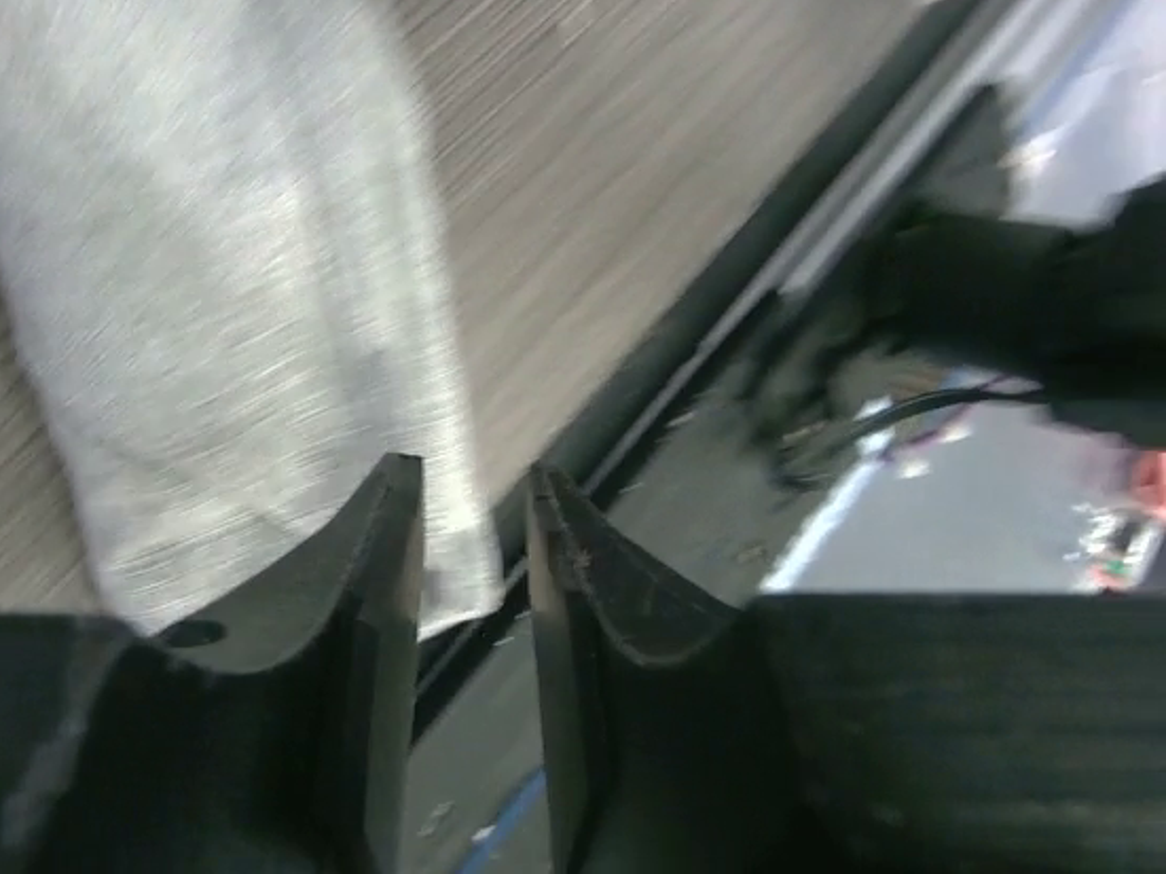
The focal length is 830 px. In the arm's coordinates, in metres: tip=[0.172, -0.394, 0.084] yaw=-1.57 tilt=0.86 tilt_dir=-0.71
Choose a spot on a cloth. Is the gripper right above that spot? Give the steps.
Cloth: pixel (166, 64)
Going straight down, the gripper lands at: (301, 385)
Error right in the image ≈ -0.027 m
Error up in the image ≈ 0.073 m
Image right, in the arm's axes = (cos(yaw), sin(yaw)) = (cos(-1.57), sin(-1.57)) = (0.001, -1.000)
Image up, in the arm's axes = (-sin(yaw), cos(yaw)) = (1.000, 0.001)
Move = error right × image right + error up × image up = -0.027 × (0.001, -1.000) + 0.073 × (1.000, 0.001) = (0.073, 0.027) m
Target = tip + move = (0.172, -0.394) + (0.073, 0.027) = (0.245, -0.367) m
Length of the move = √(0.073² + 0.027²) = 0.078 m
Lined up (within 0.02 m)? 0.078 ≥ 0.02, so no
